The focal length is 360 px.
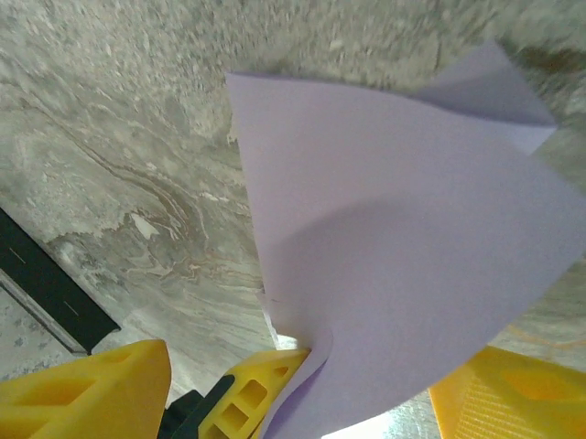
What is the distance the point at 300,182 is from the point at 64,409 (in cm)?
7.8

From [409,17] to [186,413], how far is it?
0.213 metres

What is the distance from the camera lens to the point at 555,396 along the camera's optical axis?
6.8cm

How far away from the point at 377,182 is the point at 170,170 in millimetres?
94

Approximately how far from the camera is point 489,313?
7.9 cm

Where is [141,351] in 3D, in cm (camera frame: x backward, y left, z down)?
(-8.2, 3.5, 3.0)

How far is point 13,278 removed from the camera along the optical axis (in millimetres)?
381

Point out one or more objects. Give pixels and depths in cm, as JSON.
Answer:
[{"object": "curved lilac paper", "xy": [412, 238], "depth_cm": 9.5}]

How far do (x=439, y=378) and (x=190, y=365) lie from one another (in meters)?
0.311

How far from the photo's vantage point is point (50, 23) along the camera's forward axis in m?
0.135

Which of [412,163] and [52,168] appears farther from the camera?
[52,168]

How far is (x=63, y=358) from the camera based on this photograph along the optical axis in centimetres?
61.8

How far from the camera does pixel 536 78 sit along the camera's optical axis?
2.50 inches

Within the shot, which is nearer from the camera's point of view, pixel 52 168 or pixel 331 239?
pixel 331 239

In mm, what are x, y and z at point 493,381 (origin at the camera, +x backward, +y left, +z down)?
(-66, -37, 30)

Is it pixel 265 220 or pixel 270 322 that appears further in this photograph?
pixel 270 322

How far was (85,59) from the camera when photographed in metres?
0.137

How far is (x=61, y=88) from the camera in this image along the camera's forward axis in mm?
160
